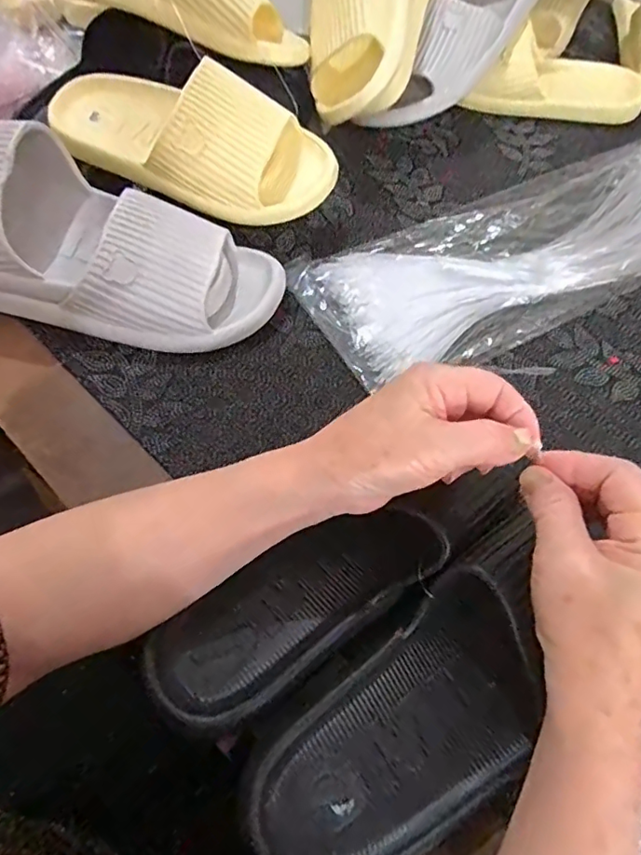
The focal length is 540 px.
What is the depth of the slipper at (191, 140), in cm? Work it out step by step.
Edge pixels: (72, 79), (332, 190)
Physical size parallel to the image plane: about 23.4 cm
Apparent size = sqrt((332 - 72)^2 + (190 - 79)^2) = 283 px
Distance from the camera = focal length * physical size / apparent size = 540 * 23.4 / 283 = 44.7 cm
